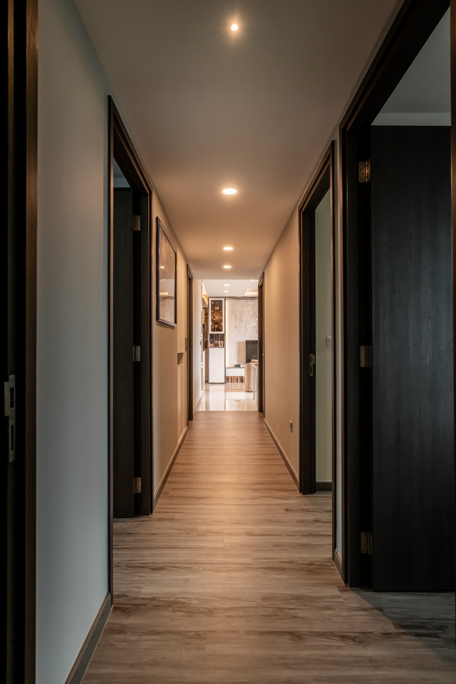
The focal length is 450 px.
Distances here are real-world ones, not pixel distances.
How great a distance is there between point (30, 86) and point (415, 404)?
1.92 metres

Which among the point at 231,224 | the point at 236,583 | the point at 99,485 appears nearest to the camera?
the point at 99,485

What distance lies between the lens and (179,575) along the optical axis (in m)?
2.24

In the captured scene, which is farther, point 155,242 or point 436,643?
point 155,242

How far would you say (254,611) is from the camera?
1927 mm

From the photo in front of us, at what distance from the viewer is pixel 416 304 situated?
6.95 ft

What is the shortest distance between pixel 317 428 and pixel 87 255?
2.61 m

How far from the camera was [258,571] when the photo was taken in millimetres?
2289

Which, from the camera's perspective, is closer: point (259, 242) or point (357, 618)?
point (357, 618)

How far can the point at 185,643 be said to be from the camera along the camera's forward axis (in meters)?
1.71

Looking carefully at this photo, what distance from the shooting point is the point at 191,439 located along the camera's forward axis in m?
5.59

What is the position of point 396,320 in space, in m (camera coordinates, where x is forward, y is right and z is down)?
(2.12, 0.79, -0.10)

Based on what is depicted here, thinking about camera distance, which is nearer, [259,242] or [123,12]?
[123,12]

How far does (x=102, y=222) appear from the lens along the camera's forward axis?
6.17 feet

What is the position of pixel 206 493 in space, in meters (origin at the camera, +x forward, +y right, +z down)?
(3.53, -0.17, 1.18)

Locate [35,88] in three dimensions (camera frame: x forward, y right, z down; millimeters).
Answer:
(1159, -491, -646)

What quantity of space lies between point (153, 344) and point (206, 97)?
5.53 ft

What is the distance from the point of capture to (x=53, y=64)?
1328 millimetres

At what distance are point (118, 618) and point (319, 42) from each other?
2408 mm

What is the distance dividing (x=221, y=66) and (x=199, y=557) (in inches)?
92.6

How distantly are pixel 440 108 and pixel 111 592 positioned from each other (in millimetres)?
2645

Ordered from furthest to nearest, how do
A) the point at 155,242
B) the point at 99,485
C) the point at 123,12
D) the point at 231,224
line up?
the point at 231,224 → the point at 155,242 → the point at 99,485 → the point at 123,12

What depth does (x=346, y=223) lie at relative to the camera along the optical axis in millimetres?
2193
